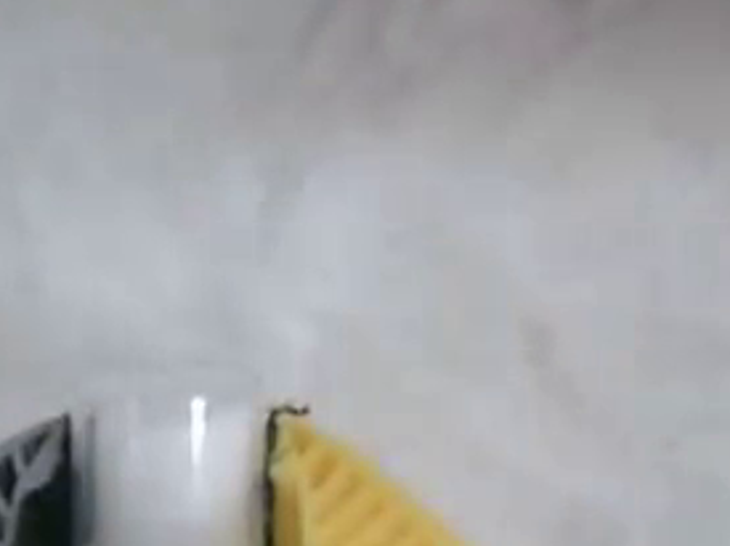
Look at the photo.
| distance from camera to the spot at (707,266) | 18.6 cm |
| distance from camera to the spot at (128,279) | 17.5 cm |
| distance from camera to the spot at (696,486) | 18.4 cm |
| distance from camera to the spot at (126,518) | 11.9 cm |
| distance from camera to the spot at (598,149) | 18.5 cm |
| distance from camera to the spot at (526,459) | 18.1 cm |
| estimated depth of the spot at (678,542) | 18.3 cm |
| the spot at (678,542) ↔ the spot at (696,486) distance | 0.9 cm |
